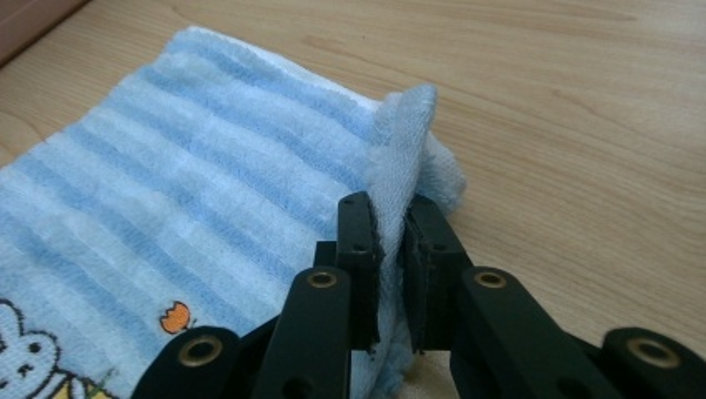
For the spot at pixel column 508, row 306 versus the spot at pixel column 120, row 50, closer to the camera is the spot at pixel column 508, row 306.
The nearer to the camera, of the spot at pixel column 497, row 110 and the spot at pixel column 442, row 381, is the spot at pixel column 442, row 381.
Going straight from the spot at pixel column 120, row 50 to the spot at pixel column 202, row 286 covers 6.2 inches.
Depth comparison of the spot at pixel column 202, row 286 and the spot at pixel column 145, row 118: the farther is the spot at pixel column 145, row 118.
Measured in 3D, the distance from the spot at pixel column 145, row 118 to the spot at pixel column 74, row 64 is 3.7 inches.
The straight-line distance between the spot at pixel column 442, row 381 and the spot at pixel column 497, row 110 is 4.1 inches.
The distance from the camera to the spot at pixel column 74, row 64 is 7.4 inches.
